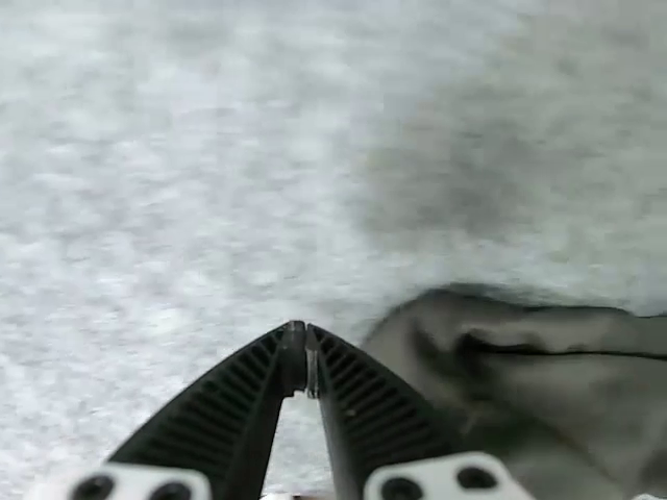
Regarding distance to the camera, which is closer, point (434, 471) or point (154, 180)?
point (434, 471)

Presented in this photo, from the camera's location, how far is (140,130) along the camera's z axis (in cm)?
12.8

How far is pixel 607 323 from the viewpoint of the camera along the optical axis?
0.152 m

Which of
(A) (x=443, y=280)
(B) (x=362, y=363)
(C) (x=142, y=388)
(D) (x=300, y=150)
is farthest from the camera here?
(C) (x=142, y=388)

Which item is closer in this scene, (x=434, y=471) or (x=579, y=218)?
(x=434, y=471)

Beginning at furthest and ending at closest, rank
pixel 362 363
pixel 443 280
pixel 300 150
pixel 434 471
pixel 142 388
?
pixel 142 388 → pixel 443 280 → pixel 300 150 → pixel 362 363 → pixel 434 471

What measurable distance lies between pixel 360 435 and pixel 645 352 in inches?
4.67

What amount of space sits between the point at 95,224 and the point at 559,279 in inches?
5.81

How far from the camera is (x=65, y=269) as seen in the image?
0.155 metres

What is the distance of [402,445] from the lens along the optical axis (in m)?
0.083

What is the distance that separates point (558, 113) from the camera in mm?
124

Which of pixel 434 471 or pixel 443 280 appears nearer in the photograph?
pixel 434 471

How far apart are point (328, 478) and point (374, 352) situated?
81mm

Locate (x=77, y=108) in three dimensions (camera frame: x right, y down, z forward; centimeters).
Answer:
(-6.4, -3.6, 12.5)

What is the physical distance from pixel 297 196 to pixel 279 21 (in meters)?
0.047

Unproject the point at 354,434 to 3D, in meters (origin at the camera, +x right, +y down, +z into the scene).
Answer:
(0.006, 0.034, 0.087)

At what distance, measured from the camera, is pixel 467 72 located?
0.118 m

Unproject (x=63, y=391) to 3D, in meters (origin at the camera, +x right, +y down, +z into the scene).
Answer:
(-0.103, 0.058, 0.189)

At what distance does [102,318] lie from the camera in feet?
0.547

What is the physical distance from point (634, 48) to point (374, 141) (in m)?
0.066

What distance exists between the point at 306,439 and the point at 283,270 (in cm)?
8.3

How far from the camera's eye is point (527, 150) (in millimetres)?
129

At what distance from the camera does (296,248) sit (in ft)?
0.488
